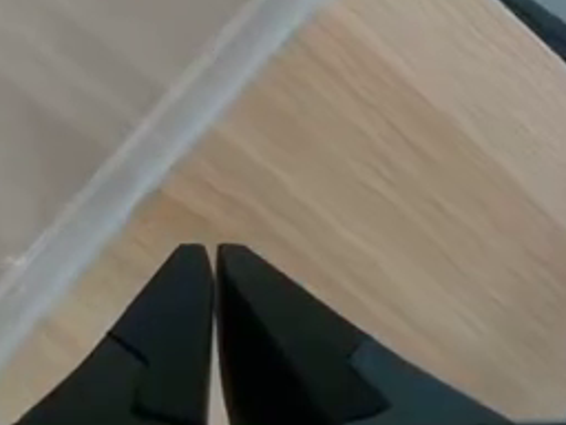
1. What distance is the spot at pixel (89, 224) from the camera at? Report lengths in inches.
About 6.5 in from the camera.
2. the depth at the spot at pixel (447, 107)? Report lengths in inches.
Close to 7.0 in.
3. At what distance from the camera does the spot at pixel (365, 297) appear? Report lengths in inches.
It's roughly 6.9 in from the lens.
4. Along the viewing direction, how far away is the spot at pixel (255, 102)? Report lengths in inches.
Roughly 6.7 in from the viewpoint.
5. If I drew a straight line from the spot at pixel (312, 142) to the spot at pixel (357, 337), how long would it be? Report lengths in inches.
Best guess: 3.8 in.
